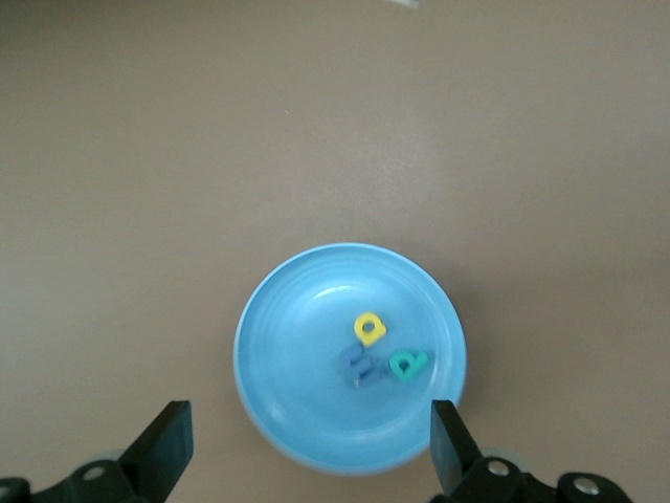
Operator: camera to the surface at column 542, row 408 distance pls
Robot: Depth: 35.9 centimeters.
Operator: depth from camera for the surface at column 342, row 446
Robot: Estimated at 36.1 centimeters.
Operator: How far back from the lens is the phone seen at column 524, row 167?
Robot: There isn't a phone in this view.
